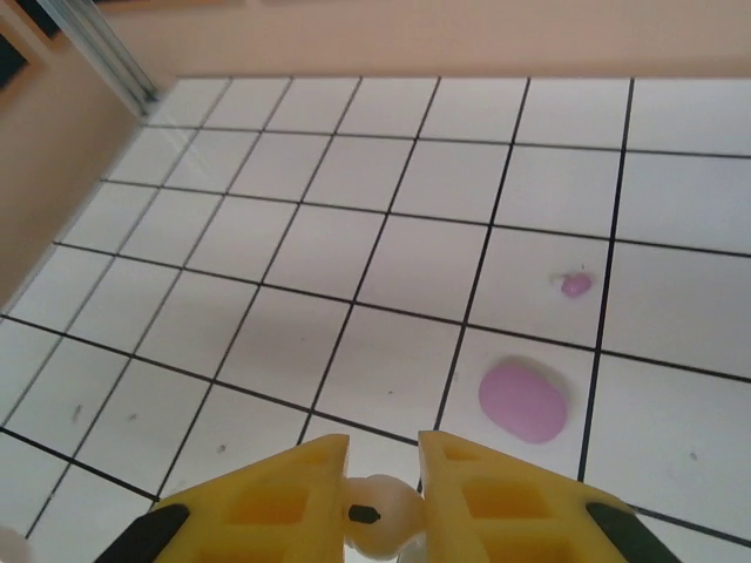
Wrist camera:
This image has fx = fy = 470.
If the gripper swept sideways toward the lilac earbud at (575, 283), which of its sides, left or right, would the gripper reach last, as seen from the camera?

right

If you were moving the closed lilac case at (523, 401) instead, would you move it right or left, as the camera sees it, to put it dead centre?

left

